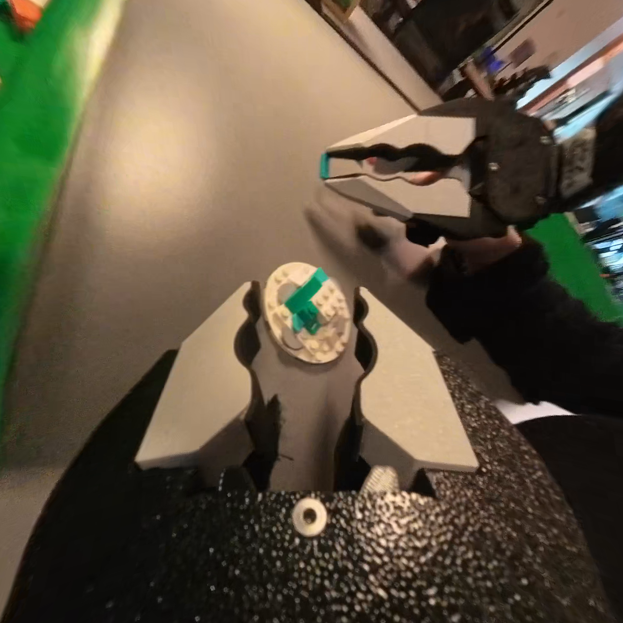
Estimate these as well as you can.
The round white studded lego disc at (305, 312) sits 15.6 centimetres from the camera.
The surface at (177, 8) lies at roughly 19.8 centimetres from the camera.
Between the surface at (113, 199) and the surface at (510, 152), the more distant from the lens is the surface at (510, 152).
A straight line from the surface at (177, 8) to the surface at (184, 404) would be 26.7 centimetres long.
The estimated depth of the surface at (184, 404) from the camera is 7.3 centimetres.
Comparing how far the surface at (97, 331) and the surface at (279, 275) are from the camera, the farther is the surface at (279, 275).
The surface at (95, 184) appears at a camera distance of 12.4 centimetres.
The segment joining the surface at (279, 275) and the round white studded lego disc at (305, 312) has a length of 3.1 centimetres.
